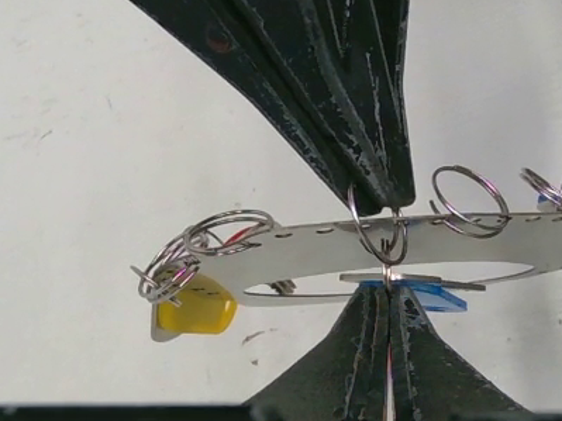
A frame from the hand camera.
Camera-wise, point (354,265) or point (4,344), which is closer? point (354,265)
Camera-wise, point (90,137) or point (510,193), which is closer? point (510,193)
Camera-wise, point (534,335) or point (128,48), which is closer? point (534,335)
